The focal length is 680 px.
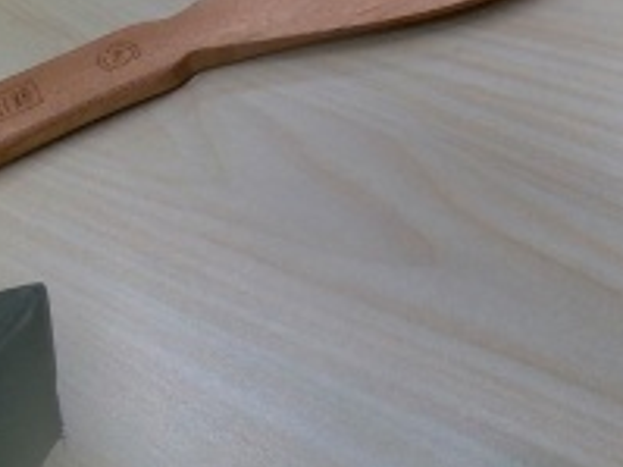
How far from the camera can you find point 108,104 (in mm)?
179

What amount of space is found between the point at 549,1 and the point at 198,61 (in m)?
0.100

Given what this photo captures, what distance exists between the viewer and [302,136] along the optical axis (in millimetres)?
175

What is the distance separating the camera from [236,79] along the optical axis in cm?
18.9

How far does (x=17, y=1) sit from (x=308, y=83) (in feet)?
0.345

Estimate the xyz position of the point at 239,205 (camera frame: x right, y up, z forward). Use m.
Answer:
(-0.017, 0.007, 0.164)

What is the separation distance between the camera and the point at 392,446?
128 mm

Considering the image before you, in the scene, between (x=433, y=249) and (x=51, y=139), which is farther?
(x=51, y=139)

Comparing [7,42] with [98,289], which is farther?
[7,42]

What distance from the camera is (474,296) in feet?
0.477

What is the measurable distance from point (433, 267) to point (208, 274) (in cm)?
5.0

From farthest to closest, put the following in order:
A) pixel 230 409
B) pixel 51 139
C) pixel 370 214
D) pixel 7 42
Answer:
pixel 7 42, pixel 51 139, pixel 370 214, pixel 230 409

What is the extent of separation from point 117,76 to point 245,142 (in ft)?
0.130

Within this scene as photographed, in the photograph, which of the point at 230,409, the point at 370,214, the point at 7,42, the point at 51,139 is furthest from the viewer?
the point at 7,42

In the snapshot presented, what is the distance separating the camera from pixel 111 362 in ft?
0.465

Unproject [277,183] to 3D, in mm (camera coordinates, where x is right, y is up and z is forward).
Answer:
(-9, 12, 167)

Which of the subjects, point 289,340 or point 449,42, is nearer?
point 289,340

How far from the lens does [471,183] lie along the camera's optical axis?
0.533 feet

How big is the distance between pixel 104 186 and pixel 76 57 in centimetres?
4.1

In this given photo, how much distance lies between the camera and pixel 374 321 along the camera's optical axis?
0.143m

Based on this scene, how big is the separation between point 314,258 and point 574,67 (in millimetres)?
89

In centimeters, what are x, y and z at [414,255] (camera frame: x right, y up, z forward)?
(2.3, -0.5, 15.2)

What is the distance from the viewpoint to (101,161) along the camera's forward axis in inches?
6.89
